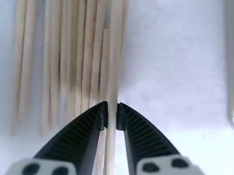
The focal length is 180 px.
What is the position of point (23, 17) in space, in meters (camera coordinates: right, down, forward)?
(-0.061, -0.045, 0.117)

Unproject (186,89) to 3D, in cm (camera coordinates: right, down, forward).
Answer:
(5.1, 0.1, 12.9)

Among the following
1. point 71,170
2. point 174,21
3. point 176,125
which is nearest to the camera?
point 71,170

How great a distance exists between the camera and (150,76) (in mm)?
127

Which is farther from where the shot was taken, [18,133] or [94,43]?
[18,133]

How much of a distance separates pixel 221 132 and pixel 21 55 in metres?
0.160

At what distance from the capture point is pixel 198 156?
0.486ft

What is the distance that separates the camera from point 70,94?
13.3 cm

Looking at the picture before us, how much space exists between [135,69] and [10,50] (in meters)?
0.087

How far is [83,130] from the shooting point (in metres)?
0.102

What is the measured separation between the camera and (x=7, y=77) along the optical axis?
0.434 feet

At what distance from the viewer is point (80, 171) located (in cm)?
7.8

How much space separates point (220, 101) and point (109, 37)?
93 mm

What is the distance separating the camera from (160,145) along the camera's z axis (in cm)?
9.2

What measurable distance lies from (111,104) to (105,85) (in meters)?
0.015

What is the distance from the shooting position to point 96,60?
0.406 ft

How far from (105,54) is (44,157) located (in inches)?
2.84

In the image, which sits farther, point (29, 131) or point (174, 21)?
point (29, 131)

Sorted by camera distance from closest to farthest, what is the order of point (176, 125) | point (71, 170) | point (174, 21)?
point (71, 170) < point (174, 21) < point (176, 125)

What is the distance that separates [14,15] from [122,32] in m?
0.070

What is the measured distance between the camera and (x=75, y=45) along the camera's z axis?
0.404 feet

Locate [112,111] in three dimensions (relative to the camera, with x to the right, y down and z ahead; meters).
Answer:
(-0.003, 0.018, 0.133)
